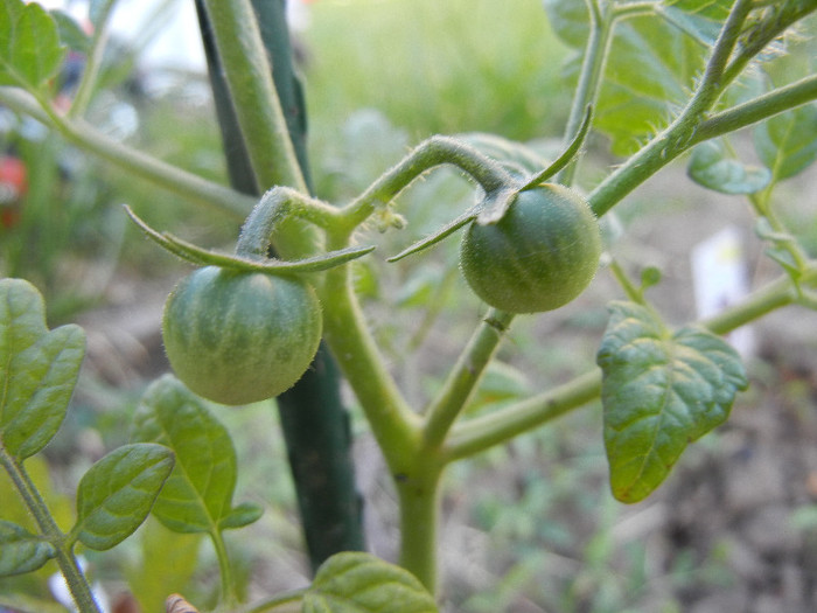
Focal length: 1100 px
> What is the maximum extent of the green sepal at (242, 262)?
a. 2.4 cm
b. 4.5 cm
a
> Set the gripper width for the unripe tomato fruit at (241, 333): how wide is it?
1.6 cm
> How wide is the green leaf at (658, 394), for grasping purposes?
1.4 cm
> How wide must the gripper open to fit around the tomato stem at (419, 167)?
0.3 cm
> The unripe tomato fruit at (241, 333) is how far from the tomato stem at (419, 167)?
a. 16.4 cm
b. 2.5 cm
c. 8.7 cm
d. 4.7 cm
b
